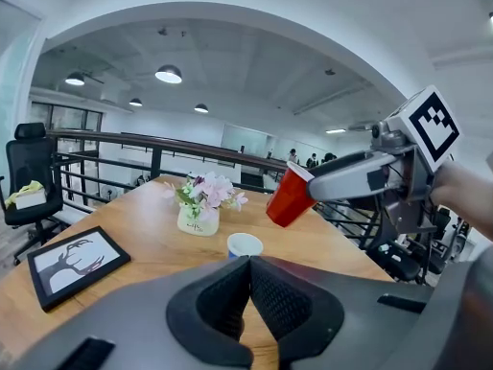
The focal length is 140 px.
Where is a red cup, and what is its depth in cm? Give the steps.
Location: (290, 196)
Endpoints: (276, 189), (312, 206)
Size in the image = √((312 − 276)² + (206 − 189)²) = 40 px
Real size ≈ 5.0 cm
Depth = focal length × real size / size in the image = 140 × 5.0 / 40 = 17.5 cm
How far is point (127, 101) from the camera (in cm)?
408.9
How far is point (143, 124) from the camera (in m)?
4.981
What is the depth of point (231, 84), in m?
4.321
